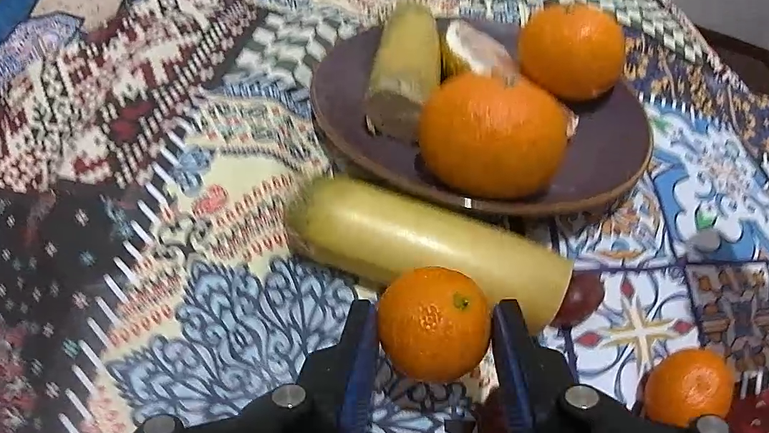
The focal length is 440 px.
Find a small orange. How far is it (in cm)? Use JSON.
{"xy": [434, 317], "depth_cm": 10.9}
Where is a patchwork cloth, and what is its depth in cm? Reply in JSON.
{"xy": [108, 272], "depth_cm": 14.2}
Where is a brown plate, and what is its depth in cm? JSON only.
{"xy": [609, 149], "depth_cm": 22.9}
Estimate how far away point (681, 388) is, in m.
0.134
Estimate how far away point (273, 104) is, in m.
0.211
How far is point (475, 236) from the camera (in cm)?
16.4
